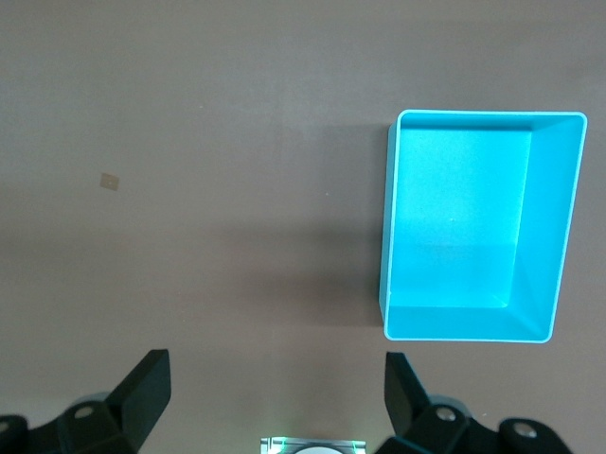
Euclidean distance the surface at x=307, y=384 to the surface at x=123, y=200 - 44.5 cm
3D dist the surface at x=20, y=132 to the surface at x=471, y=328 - 76.7 cm
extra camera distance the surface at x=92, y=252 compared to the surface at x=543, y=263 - 8.4 cm
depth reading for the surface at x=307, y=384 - 65.1 cm
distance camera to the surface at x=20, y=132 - 57.8 cm
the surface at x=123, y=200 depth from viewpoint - 59.4 cm
